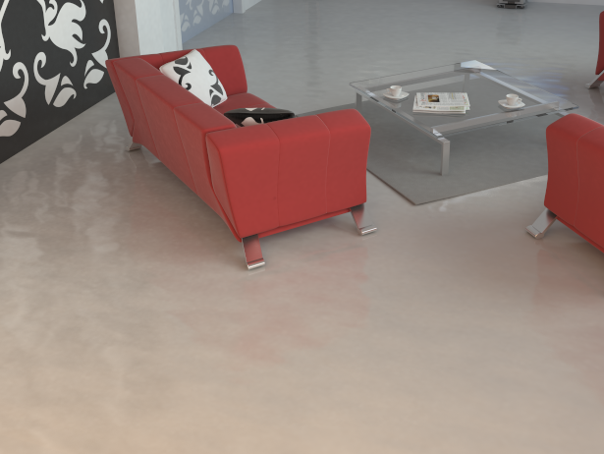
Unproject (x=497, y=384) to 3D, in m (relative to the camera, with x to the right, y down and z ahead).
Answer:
(0.82, 0.66, 3.77)

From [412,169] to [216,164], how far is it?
66.9 inches

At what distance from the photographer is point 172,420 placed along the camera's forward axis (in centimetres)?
359

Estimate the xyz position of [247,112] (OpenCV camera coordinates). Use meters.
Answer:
(-0.29, -0.62, 4.71)

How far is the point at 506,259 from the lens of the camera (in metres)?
4.66

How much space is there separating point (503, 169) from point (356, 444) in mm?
2720

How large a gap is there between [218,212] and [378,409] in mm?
1615

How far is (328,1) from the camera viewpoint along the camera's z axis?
9708mm

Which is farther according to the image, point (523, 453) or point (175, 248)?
point (175, 248)

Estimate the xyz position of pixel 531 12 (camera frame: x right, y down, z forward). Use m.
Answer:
(2.38, -2.23, 9.05)

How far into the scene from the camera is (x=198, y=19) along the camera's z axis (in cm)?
862

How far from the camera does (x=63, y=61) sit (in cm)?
640

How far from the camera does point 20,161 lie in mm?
5932

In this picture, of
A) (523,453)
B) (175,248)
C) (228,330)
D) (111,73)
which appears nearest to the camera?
(523,453)

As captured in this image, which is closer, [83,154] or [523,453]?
[523,453]

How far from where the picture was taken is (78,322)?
4.20 meters

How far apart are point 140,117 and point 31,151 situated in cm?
113

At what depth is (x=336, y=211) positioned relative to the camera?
4925mm

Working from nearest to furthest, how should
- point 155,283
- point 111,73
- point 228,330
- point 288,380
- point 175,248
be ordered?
point 288,380 < point 228,330 < point 155,283 < point 175,248 < point 111,73

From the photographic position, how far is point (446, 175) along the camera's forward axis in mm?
5572

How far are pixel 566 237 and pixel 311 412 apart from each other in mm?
2002

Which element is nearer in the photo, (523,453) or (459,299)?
(523,453)

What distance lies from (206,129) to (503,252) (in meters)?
1.71
